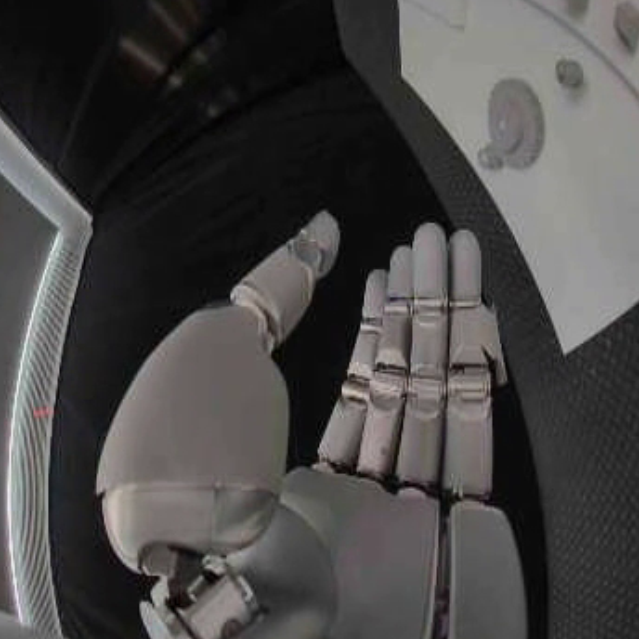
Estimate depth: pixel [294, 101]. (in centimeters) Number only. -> 121.7
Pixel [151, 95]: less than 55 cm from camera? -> No
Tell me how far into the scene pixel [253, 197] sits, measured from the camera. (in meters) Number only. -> 1.062
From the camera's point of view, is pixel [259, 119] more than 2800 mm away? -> No
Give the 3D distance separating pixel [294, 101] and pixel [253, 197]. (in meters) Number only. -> 0.578
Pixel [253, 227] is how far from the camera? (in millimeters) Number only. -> 1011
